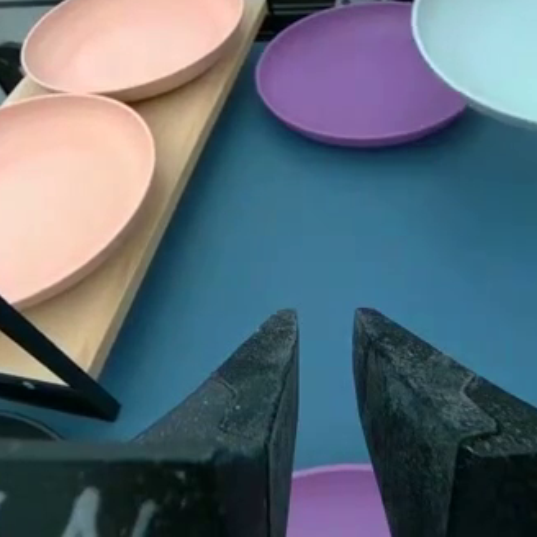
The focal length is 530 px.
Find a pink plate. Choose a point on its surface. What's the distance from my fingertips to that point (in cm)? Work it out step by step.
Where the fingertips would meet: pixel (330, 341), depth ~ 11.0 cm
Pink plate: pixel (130, 40), depth ~ 48.9 cm
Ahead = object depth - fingertip depth = 48.9 - 11.0 = 37.9 cm
Right of the fingertips ~ -15.0 cm
Down from the fingertips ~ -21.2 cm
Straight-line distance = sqrt(ahead**2 + right**2 + down**2) = sqrt(37.9**2 + (-15.0)**2 + (-21.2)**2) = 45.9 cm
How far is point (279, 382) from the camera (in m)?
0.073
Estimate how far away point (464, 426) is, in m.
0.061
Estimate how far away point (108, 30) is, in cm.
49.6
